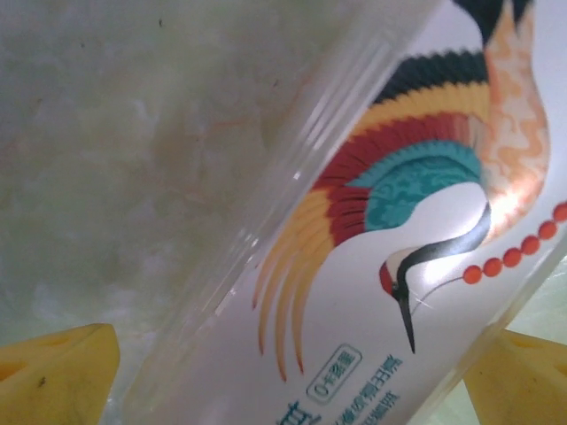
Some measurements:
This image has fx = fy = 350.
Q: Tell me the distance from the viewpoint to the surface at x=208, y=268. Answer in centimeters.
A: approx. 12.7cm
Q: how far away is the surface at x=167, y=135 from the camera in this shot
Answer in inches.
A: approx. 4.8in
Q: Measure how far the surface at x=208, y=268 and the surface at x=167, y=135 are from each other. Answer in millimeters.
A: approx. 49mm
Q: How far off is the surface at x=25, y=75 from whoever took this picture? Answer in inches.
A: approx. 4.7in
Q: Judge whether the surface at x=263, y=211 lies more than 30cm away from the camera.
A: no
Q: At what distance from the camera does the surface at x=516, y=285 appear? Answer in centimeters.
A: approx. 6.1cm
